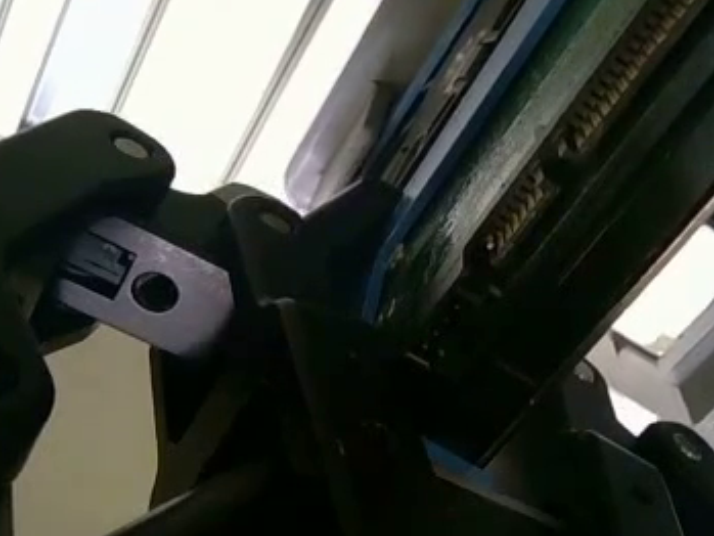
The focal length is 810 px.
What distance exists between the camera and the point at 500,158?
0.361 feet

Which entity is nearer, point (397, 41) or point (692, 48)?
point (692, 48)

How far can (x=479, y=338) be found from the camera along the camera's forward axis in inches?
3.98

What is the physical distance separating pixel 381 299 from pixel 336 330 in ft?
0.10

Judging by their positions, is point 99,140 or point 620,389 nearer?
point 99,140

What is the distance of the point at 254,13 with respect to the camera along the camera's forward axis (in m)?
0.24

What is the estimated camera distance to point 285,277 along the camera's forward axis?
109 millimetres

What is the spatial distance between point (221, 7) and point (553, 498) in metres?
0.18

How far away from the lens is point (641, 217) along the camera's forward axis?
0.09 meters

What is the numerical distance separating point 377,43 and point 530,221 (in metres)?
0.14

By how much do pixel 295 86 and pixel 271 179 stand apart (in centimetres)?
3.2

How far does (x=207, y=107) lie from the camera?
252 millimetres

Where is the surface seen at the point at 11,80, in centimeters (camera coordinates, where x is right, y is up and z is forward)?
(-10.8, 5.9, 25.7)

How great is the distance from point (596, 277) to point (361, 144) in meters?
0.14

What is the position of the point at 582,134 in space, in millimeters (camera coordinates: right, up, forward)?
(27, 16, 96)

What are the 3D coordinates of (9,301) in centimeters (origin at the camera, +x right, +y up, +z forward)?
(-3.3, -0.3, 7.9)

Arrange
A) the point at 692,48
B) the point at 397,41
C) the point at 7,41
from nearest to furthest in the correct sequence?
the point at 692,48 → the point at 397,41 → the point at 7,41

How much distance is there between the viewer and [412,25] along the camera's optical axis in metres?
0.22

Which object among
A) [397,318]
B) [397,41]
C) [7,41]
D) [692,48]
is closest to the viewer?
[692,48]

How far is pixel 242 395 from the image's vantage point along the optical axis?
3.77 inches

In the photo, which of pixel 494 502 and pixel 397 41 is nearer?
pixel 494 502

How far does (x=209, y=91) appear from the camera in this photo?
0.25 meters

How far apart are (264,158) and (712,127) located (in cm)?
18.4
